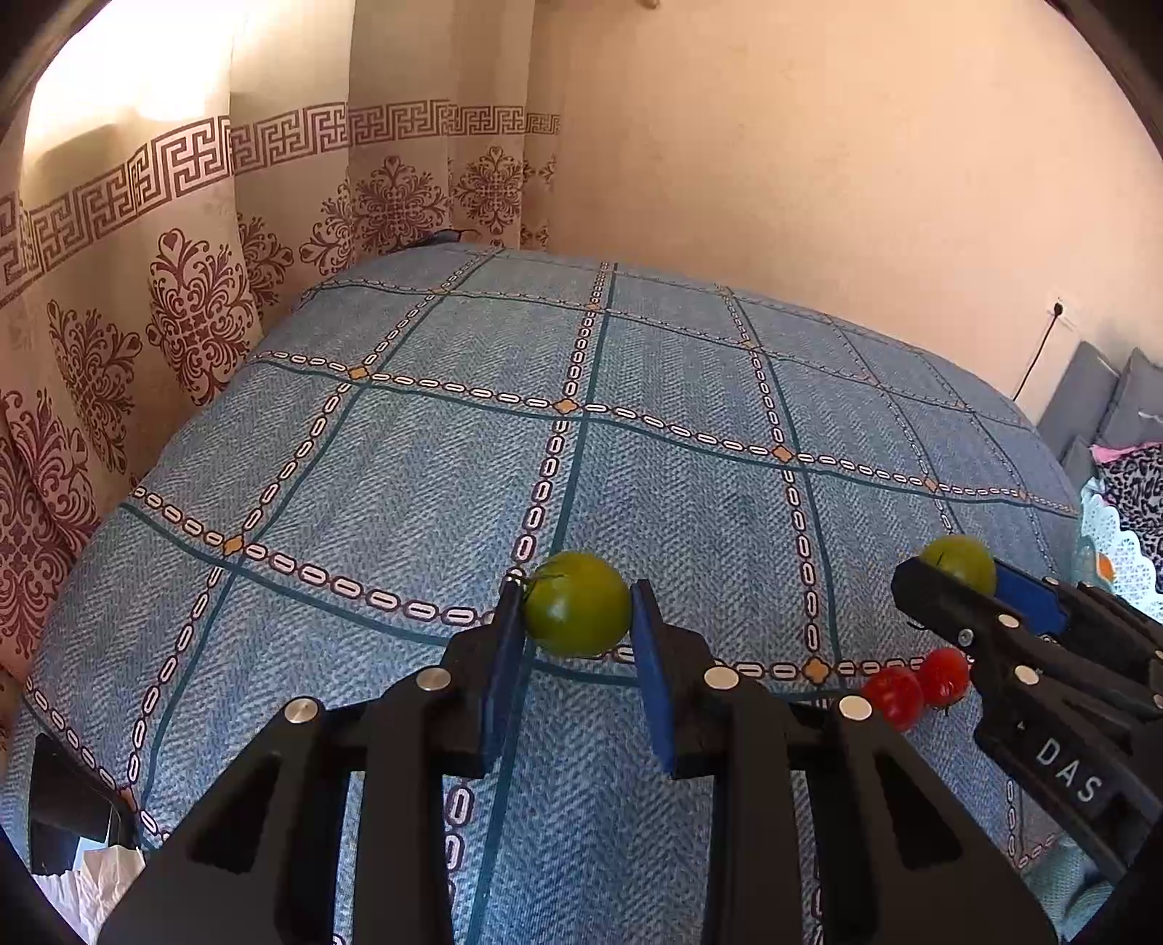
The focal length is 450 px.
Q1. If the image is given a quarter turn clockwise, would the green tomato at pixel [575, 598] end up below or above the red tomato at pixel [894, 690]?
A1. above

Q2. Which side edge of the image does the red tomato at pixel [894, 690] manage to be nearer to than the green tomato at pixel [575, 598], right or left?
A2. right

